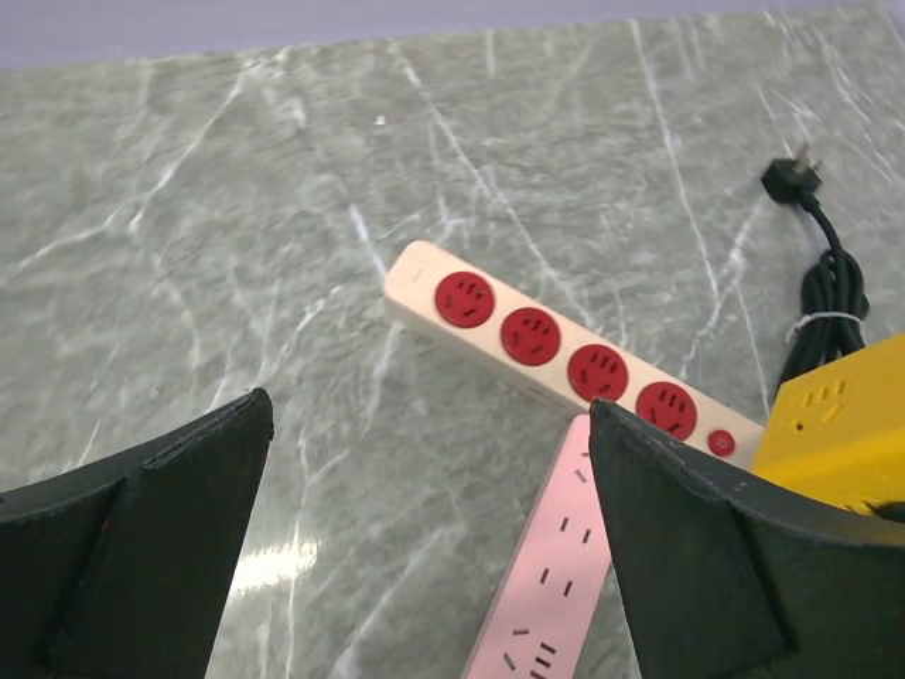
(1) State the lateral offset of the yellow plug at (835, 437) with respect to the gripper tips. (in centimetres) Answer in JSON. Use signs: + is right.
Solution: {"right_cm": 13}
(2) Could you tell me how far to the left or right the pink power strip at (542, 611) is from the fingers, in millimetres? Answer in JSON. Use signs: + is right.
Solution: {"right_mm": 50}
